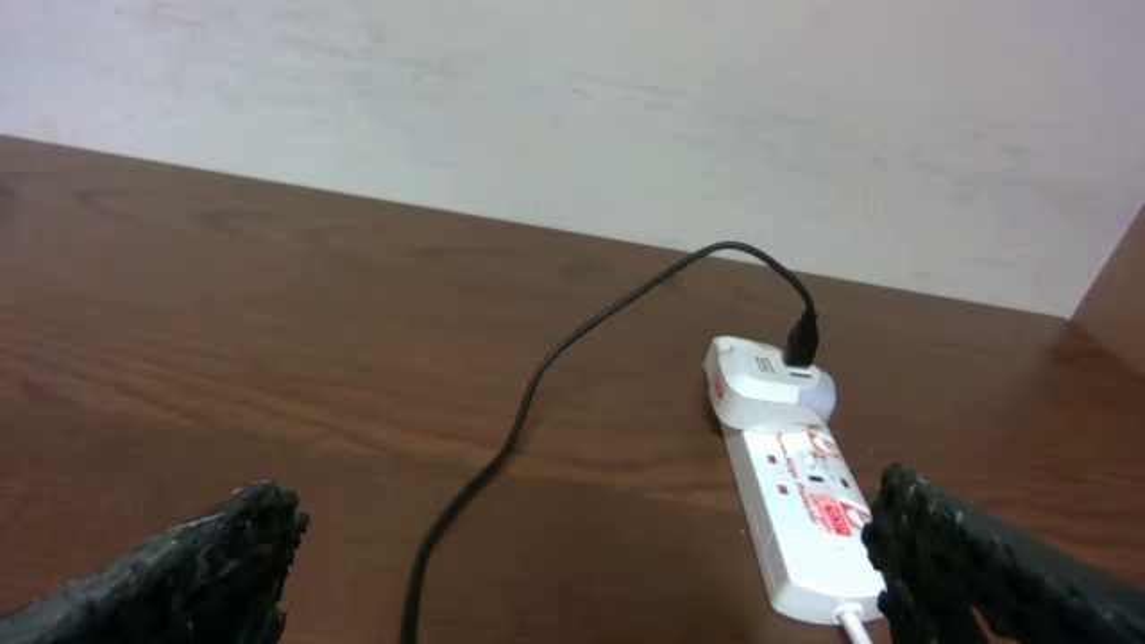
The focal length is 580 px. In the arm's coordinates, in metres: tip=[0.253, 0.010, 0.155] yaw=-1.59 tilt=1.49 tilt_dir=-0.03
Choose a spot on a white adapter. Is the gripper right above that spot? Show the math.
White adapter: at (773, 399)
Where the gripper would land: below the image
Error right in the image: about 0.136 m
Error up in the image: about 0.206 m
Image right, in the arm's axes = (cos(yaw), sin(yaw)) = (cos(-1.59), sin(-1.59)) = (-0.019, -1.000)
Image up, in the arm's axes = (-sin(yaw), cos(yaw)) = (1.000, -0.019)
Move = error right * image right + error up * image up = 0.136 * (-0.019, -1.000) + 0.206 * (1.000, -0.019) = (0.203, -0.140) m
Target = tip + move = (0.253, 0.010) + (0.203, -0.140) = (0.456, -0.130) m
Distance to move = sqrt(0.203^2 + (-0.140)^2) = 0.247 m
Lined up (within 0.02 m)? 0.247 >= 0.02, so no
